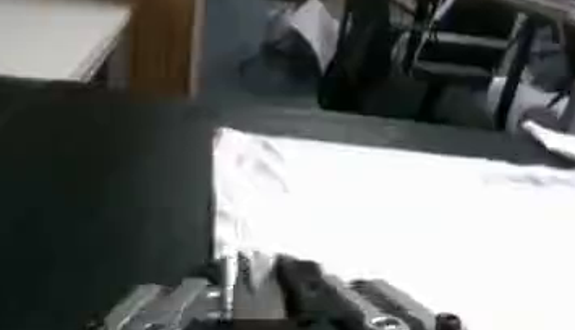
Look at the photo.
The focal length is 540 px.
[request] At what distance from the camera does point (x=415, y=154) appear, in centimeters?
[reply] 52.3 centimeters
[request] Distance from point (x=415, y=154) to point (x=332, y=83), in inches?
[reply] 54.3 inches
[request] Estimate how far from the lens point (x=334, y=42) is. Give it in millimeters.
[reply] 3473 millimeters
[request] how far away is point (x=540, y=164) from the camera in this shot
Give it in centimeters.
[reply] 55.4 centimeters
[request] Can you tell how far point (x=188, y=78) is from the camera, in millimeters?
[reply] 1053 millimeters
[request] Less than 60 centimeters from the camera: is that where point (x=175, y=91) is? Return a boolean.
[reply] false
